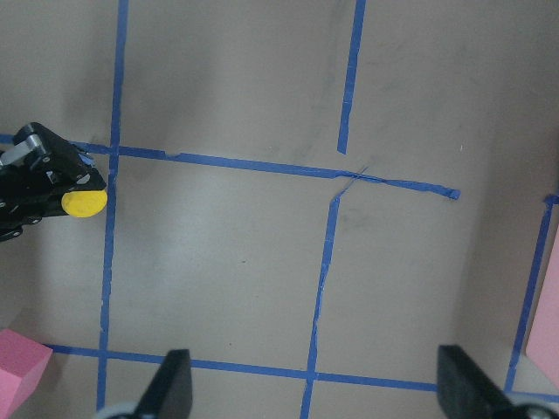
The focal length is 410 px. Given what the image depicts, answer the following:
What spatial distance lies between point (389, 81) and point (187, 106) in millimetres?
214

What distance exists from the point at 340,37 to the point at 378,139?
0.11m

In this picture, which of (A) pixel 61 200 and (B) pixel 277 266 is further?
(B) pixel 277 266

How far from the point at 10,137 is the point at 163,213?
0.18 metres

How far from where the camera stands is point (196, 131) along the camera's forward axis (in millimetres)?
432

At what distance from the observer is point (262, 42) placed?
0.42m

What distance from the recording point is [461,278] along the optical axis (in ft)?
1.49

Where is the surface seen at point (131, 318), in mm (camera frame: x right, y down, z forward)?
(-169, 121, 458)

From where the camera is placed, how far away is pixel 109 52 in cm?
42.1

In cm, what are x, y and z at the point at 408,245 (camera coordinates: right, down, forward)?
(14.1, 3.8, 44.9)

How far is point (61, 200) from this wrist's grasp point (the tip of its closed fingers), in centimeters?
28.8

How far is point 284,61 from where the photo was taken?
0.42m

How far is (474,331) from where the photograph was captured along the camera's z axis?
462mm

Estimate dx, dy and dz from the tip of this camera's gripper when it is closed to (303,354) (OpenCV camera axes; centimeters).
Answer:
(1.4, 10.7, 30.4)

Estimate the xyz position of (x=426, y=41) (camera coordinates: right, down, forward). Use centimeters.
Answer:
(15.2, -17.7, 42.1)

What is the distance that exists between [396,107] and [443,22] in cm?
9.8

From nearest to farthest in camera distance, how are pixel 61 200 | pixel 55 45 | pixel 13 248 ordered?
pixel 61 200, pixel 55 45, pixel 13 248

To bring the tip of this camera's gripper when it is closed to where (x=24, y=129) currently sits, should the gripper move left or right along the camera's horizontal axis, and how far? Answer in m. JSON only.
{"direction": "left", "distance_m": 0.187}

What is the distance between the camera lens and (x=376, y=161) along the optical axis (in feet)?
1.43

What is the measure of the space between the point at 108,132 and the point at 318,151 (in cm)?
22.4

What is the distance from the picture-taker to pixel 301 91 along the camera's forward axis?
0.43 meters

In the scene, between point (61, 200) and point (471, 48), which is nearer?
point (61, 200)

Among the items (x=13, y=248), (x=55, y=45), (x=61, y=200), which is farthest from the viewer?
(x=13, y=248)

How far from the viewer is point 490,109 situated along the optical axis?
43.0cm

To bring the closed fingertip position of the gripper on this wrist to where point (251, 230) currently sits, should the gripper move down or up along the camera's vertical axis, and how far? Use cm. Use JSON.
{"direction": "up", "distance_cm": 3.7}

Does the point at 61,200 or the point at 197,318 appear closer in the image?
the point at 61,200

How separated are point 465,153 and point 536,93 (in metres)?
0.10
